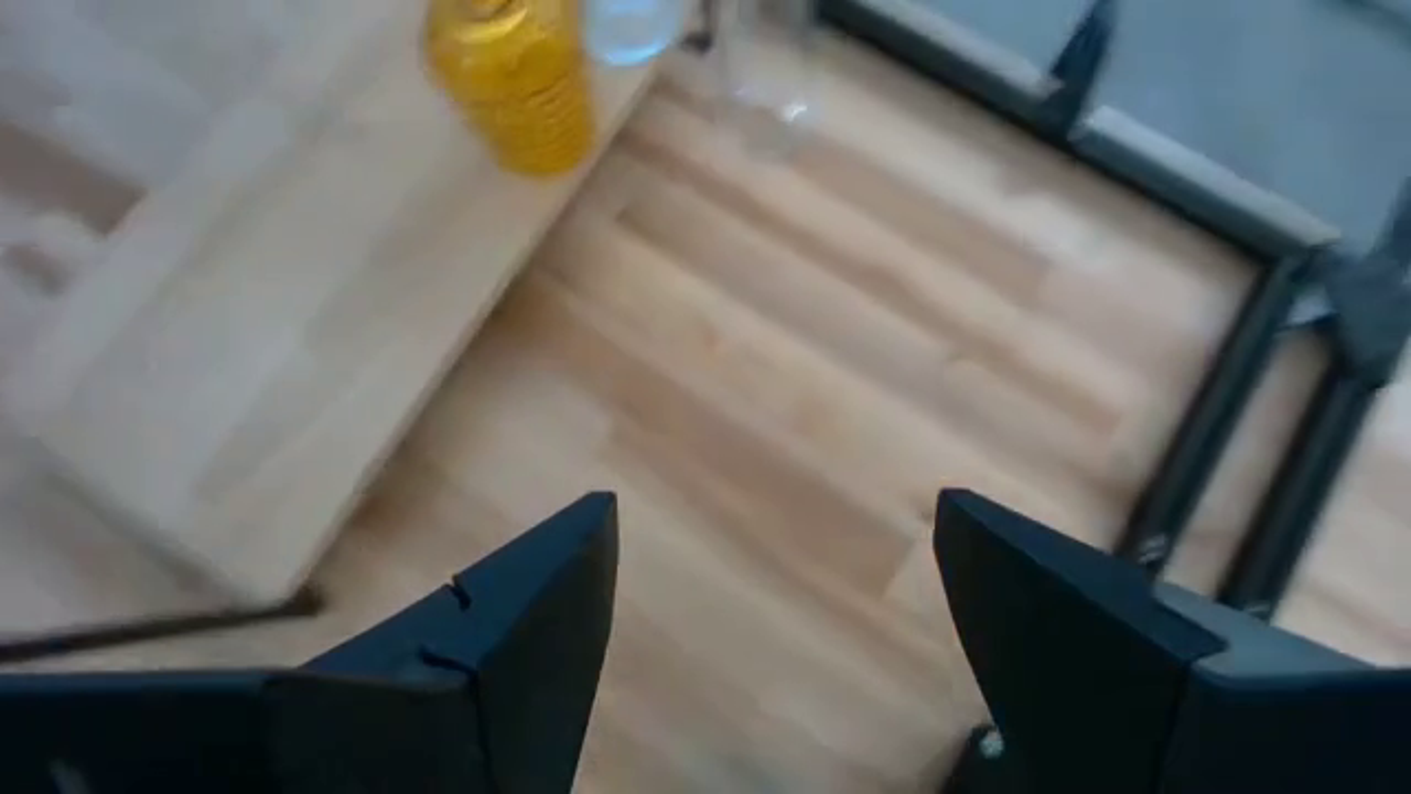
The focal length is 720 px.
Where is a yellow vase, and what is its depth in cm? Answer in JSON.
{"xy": [508, 62], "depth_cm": 30.2}
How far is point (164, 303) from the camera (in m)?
0.37
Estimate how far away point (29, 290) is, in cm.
42.4
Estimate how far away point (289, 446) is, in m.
0.35
